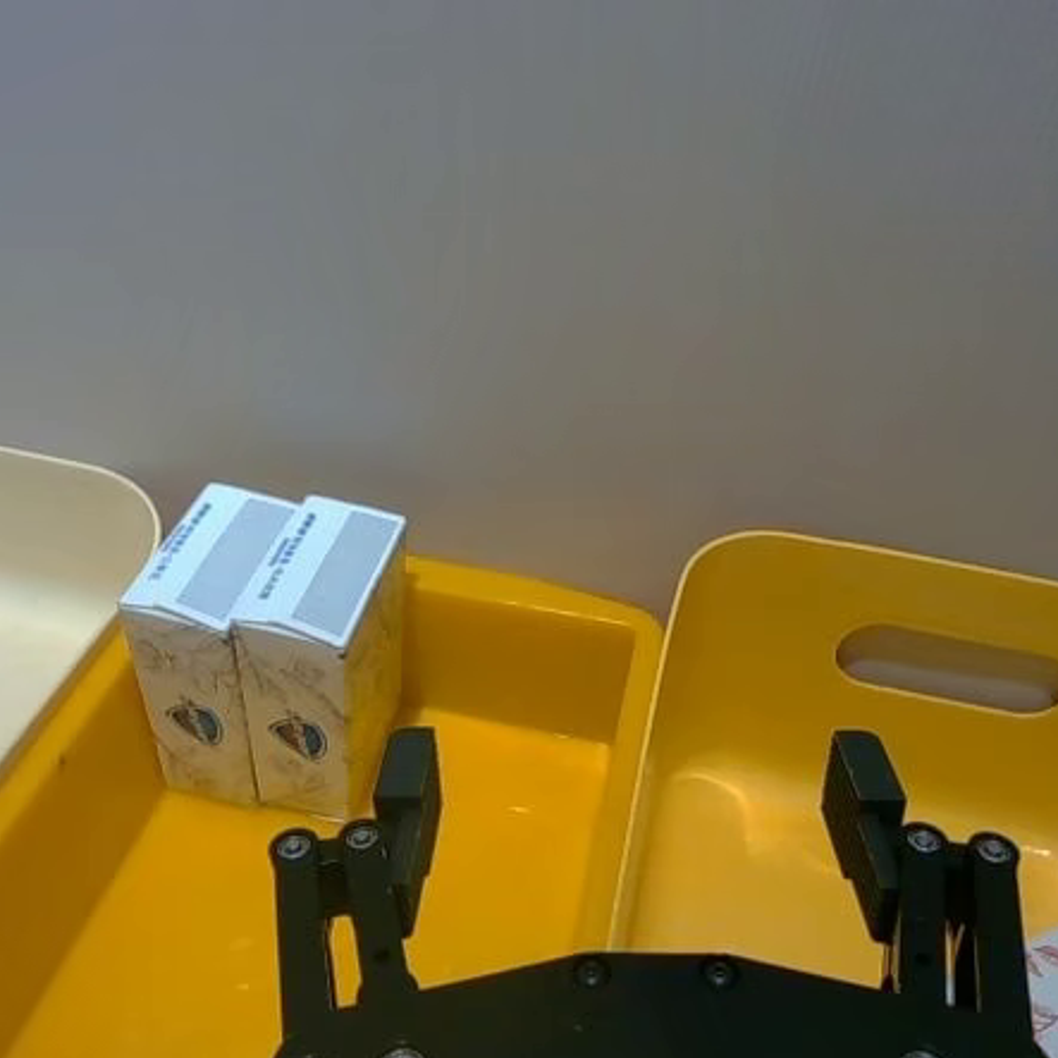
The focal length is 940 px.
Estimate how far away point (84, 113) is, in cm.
26.5
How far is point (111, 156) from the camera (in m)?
0.27
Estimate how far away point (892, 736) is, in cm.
34.7
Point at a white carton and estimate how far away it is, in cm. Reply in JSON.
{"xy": [177, 607], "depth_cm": 27.6}
